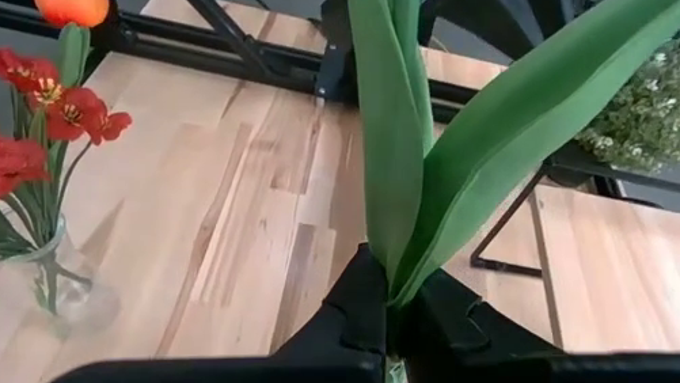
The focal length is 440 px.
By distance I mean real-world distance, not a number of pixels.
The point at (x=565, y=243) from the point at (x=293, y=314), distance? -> Roughly 26.0 cm in a straight line.
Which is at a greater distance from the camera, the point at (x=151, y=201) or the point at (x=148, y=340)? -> Looks like the point at (x=151, y=201).
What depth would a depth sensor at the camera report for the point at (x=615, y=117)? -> Maybe 46.5 cm.
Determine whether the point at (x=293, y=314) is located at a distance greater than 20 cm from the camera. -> yes
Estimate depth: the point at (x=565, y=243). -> 36.0 cm or so.
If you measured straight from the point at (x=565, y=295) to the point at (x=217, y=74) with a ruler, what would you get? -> Around 52.7 cm, point to point.
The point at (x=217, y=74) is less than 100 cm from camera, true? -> yes
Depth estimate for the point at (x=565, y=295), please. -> It's roughly 33.1 cm from the lens.
